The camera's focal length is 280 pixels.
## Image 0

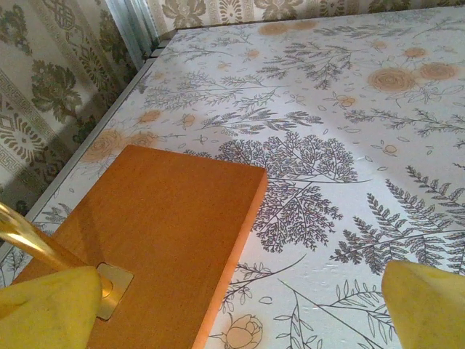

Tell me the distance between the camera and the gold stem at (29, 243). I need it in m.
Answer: Maybe 0.109m.
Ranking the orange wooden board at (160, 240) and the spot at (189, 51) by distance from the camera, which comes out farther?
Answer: I'd go with the spot at (189, 51).
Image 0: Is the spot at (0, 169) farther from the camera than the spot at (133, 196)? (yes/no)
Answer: Yes.
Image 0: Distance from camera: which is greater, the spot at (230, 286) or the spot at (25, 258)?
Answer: The more distant is the spot at (25, 258).
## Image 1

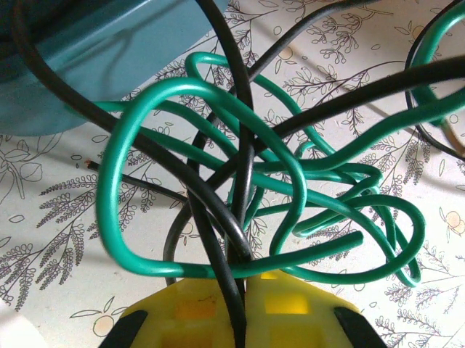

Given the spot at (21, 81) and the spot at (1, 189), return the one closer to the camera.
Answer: The spot at (21, 81) is the nearer one.
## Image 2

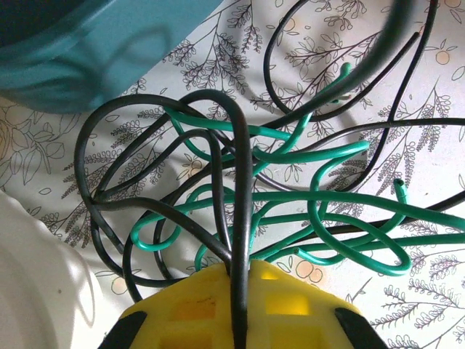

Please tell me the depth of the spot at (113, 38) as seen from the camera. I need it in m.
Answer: 0.104m or so.
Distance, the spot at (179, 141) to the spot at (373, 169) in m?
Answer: That's roughly 0.099m.
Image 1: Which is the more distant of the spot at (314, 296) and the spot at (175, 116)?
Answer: My answer is the spot at (175, 116).
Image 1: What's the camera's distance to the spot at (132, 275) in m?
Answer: That's 0.122m.
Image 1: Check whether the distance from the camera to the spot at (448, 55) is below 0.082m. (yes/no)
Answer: No.
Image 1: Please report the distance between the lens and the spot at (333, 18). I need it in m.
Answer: Approximately 0.166m.
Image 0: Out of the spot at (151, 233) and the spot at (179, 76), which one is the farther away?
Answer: The spot at (179, 76) is farther.
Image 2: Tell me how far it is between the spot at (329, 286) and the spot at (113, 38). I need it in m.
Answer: That's roughly 0.142m.
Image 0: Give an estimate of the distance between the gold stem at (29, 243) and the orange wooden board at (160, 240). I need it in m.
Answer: roughly 0.069m
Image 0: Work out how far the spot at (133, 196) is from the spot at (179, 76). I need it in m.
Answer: About 0.193m, straight-line.
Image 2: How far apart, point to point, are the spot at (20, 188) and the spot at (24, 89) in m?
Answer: Roughly 0.060m in a straight line.
